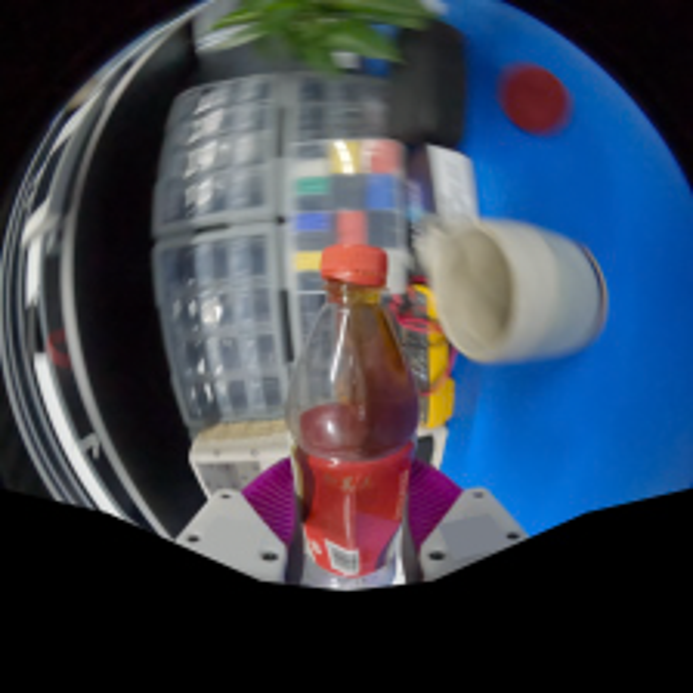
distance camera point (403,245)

I'd say 29.2 centimeters.

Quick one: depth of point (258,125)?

Roughly 26.3 centimeters.

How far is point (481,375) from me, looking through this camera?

It's 27.3 centimeters away.

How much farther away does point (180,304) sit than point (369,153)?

5.3 centimeters farther.

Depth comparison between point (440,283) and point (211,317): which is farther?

Point (211,317) lies farther out.

